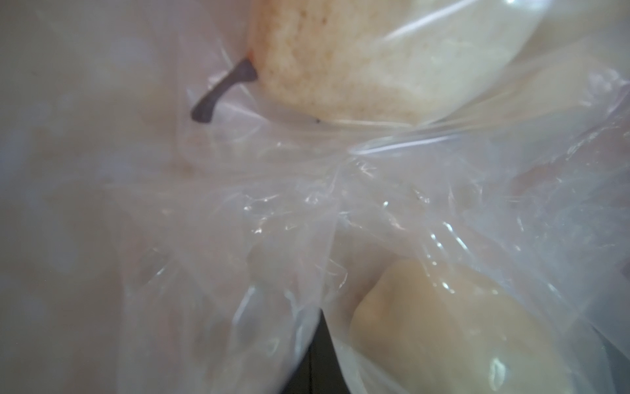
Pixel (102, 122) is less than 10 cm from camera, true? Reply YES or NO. YES.
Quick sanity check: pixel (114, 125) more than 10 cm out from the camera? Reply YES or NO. NO.
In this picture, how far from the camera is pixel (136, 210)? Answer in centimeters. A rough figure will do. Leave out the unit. 7
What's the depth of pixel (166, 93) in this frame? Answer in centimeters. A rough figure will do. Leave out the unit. 7
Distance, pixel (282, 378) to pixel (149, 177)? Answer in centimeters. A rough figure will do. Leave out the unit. 7
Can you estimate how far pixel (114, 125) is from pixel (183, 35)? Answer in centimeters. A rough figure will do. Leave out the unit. 3
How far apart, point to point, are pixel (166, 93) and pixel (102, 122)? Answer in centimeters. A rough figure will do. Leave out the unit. 2
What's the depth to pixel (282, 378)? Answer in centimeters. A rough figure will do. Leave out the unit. 6
